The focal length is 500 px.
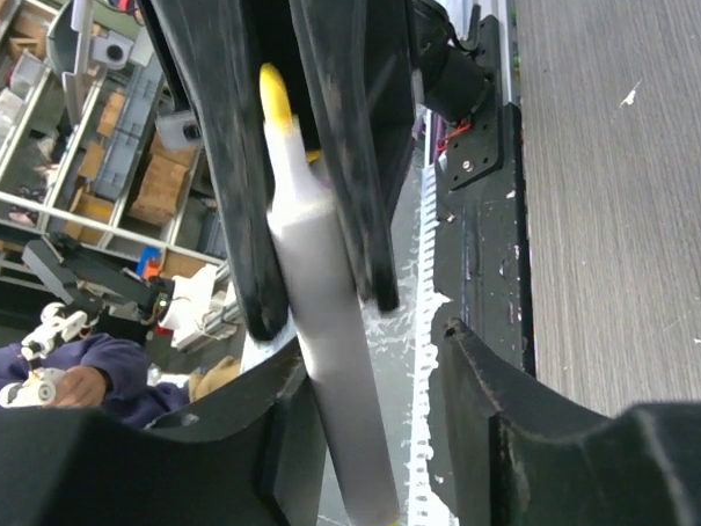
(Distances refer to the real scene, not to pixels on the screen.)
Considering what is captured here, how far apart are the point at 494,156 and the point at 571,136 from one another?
7.6 cm

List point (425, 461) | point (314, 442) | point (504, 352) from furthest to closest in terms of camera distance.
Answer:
point (425, 461) > point (504, 352) > point (314, 442)

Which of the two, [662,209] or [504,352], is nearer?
[662,209]

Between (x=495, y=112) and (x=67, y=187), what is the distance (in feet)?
12.811

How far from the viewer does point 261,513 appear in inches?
2.83

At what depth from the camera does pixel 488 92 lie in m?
0.484

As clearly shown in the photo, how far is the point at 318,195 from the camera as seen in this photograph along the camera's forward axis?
82mm

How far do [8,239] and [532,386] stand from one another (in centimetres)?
436.5

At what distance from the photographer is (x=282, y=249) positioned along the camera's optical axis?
0.270 ft

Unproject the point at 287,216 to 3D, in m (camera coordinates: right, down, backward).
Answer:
(-0.010, -0.007, -0.081)

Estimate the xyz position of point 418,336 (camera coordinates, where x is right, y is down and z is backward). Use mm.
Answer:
(67, 71, -477)

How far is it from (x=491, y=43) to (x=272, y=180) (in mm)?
500

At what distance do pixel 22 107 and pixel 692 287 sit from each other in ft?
14.005

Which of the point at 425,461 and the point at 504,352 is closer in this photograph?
the point at 504,352

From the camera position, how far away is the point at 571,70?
16.30 inches

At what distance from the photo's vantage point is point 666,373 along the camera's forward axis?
0.274m

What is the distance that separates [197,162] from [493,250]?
4.031 metres

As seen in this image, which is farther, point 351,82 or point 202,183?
point 202,183

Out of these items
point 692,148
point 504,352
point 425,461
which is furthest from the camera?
point 425,461

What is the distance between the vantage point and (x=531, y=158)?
0.424m

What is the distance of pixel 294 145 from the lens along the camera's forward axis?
0.278 ft

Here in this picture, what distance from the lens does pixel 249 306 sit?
0.082 meters

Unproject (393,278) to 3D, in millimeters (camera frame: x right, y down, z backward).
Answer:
(7, 3, -83)
